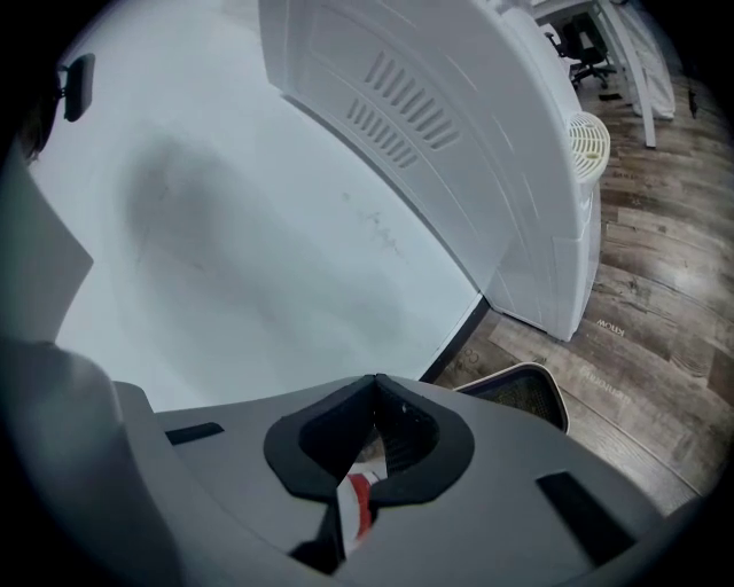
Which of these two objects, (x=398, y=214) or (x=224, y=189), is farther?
(x=398, y=214)

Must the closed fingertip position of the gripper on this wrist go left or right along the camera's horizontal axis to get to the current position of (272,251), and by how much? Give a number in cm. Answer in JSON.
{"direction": "left", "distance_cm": 16.7}

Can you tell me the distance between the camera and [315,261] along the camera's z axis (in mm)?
310

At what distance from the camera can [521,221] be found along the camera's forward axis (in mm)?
163

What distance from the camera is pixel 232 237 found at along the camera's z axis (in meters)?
0.244

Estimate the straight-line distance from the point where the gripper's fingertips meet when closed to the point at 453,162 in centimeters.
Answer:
22.8

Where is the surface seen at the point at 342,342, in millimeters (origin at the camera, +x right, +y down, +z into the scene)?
(-67, 113, 383)

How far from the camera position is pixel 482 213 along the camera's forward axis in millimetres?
205

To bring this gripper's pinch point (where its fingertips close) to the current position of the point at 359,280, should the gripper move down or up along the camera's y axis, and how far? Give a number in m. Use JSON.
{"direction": "up", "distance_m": 0.077}

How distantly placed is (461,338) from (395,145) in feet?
1.792

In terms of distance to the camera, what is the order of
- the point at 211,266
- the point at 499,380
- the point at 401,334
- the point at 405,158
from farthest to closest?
the point at 401,334, the point at 499,380, the point at 211,266, the point at 405,158

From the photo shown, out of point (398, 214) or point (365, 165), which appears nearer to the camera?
point (365, 165)

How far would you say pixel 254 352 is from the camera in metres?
0.317

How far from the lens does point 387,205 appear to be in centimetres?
32.0

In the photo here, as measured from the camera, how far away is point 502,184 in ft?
0.458

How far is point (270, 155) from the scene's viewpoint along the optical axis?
0.223m

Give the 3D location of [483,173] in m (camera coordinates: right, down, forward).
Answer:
(0.119, -0.127, 0.146)

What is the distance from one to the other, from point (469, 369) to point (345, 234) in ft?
1.737

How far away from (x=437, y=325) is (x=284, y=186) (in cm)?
48.6

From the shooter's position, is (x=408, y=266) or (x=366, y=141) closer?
(x=366, y=141)

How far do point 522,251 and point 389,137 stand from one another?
0.242 meters

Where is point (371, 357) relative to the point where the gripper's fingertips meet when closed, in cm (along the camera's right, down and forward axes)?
(0.5, 11.2, 32.0)

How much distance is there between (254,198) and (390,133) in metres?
0.233

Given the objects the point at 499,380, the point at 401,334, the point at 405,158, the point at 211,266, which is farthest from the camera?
the point at 401,334

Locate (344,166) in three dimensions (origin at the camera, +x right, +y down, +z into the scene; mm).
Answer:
(-49, -224, 270)

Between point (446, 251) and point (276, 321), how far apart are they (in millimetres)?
409

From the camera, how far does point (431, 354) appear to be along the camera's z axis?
0.510 metres
